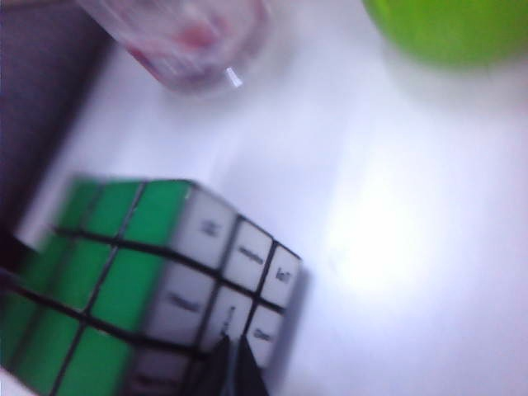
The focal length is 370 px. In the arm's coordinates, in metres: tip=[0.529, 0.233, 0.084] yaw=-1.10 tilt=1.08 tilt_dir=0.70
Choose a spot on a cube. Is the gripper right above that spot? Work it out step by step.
Cube: pixel (151, 270)
Spot straight below the gripper: (233, 342)
Offset right in the picture: about -0.008 m
Offset up in the picture: about 0.012 m
Picture right, in the arm's axes = (cos(yaw), sin(yaw)) = (cos(-1.10), sin(-1.10)) = (0.454, -0.891)
Picture up, in the arm's axes = (-sin(yaw), cos(yaw)) = (0.891, 0.454)
Move = offset right * picture right + offset up * picture up = -0.008 * (0.454, -0.891) + 0.012 * (0.891, 0.454) = (0.007, 0.013) m
Goal = tip + move = (0.529, 0.233) + (0.007, 0.013) = (0.536, 0.246) m
Distance to move = sqrt(0.007^2 + 0.013^2) = 0.015 m
Lined up (within 0.02 m)? 0.015 < 0.02, so yes
